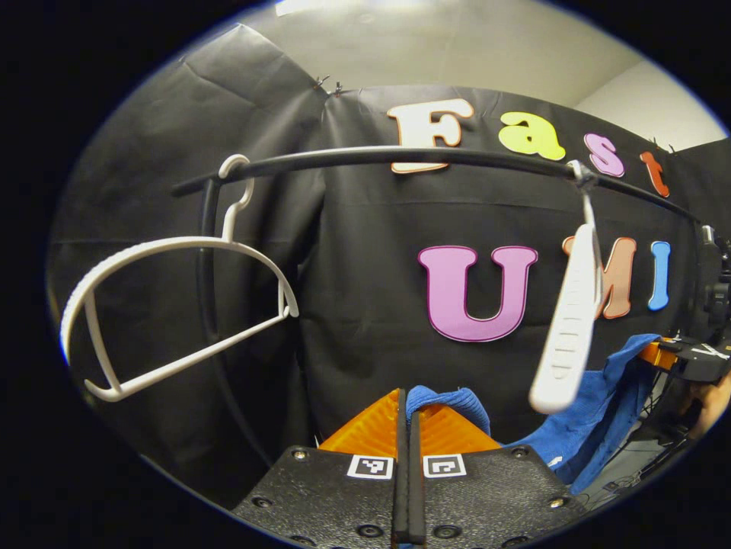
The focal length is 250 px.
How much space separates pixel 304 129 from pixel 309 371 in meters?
0.791

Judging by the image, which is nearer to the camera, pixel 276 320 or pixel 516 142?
pixel 276 320

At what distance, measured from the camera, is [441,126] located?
1.869 ft

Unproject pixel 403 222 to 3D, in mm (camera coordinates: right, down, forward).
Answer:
(96, -153, 609)

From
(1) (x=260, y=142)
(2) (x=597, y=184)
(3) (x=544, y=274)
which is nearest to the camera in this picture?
(2) (x=597, y=184)

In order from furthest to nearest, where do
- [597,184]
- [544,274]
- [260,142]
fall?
[544,274]
[260,142]
[597,184]

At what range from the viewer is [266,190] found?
471mm

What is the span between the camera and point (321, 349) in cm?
62.1

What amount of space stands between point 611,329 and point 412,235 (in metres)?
0.713

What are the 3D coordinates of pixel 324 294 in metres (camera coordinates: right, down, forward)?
(-0.107, 0.059, 0.627)

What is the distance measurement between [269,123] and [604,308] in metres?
1.077

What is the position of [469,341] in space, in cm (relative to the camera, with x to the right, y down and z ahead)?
(26.4, 20.0, 56.5)

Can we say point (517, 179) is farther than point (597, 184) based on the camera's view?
Yes

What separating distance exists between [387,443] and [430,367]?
1.871 feet

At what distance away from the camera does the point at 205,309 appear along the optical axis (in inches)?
6.57

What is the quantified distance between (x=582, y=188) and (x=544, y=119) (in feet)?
2.305

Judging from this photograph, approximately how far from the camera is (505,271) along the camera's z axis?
0.533 metres

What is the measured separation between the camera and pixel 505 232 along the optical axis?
53.3 centimetres

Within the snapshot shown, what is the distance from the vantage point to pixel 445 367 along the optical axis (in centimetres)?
57.6

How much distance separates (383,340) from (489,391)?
1.141 feet

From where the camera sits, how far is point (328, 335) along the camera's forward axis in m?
0.621

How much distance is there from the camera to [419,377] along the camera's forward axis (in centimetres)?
58.9
